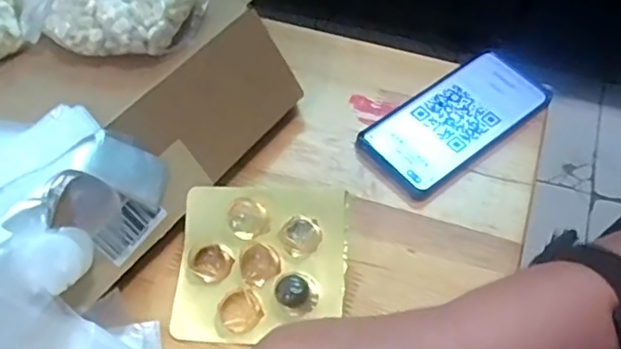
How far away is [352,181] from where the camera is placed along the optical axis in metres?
0.479

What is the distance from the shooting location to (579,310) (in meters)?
0.265

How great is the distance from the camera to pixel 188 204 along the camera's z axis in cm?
43.4

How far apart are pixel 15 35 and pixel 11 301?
0.624 feet

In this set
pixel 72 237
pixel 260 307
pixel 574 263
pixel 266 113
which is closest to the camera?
pixel 574 263

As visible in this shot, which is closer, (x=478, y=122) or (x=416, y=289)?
(x=416, y=289)

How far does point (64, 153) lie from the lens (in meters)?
0.385

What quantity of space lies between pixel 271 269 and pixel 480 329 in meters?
0.184

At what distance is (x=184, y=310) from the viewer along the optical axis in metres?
0.413

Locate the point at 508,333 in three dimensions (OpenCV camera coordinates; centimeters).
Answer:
(8.7, 7.0, 26.0)

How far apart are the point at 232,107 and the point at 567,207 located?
0.794m

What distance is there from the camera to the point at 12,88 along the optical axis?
0.424 m

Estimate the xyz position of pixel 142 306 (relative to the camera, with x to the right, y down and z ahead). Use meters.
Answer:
(-0.119, 0.094, 0.424)

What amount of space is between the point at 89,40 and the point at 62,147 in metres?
0.080

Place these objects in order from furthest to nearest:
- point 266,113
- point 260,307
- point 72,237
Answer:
point 266,113, point 260,307, point 72,237

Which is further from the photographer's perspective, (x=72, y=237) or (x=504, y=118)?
(x=504, y=118)

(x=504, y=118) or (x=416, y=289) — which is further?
(x=504, y=118)

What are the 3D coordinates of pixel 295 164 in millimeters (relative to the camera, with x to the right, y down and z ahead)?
(-12, -8, 492)

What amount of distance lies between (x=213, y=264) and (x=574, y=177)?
0.872m

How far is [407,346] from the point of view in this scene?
25.4cm

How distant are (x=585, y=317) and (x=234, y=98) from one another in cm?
30.3

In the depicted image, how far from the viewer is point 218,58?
463 mm

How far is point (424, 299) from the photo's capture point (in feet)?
1.378
